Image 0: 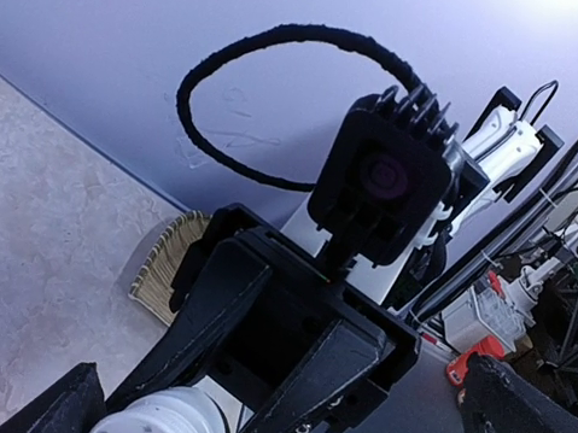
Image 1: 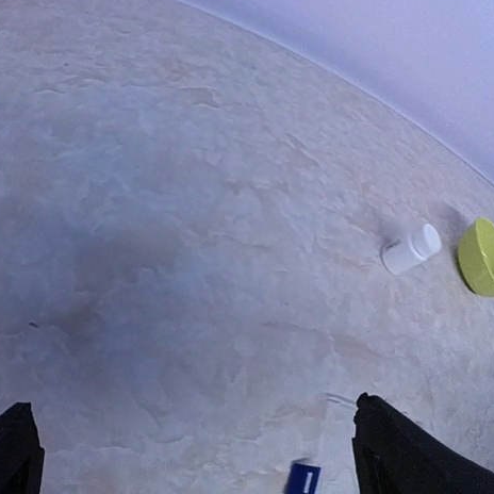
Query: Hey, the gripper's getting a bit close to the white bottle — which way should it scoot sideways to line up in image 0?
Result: left
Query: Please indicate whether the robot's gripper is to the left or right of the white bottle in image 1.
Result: left
